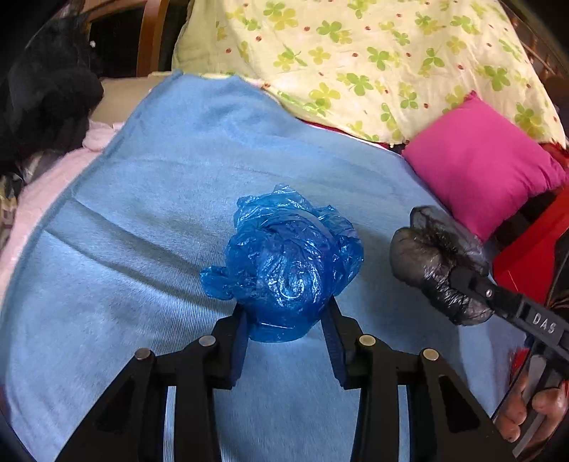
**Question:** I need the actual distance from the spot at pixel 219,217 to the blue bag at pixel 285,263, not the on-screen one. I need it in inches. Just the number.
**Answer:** 5.5

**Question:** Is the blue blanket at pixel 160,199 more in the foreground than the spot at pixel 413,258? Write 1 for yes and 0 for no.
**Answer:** 0

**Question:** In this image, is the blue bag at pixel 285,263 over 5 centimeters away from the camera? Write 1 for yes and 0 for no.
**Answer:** 1

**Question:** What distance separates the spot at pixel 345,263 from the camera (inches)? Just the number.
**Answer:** 4.8

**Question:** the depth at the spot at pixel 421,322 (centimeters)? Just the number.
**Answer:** 18.4

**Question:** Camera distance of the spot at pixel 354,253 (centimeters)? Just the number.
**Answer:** 12.8

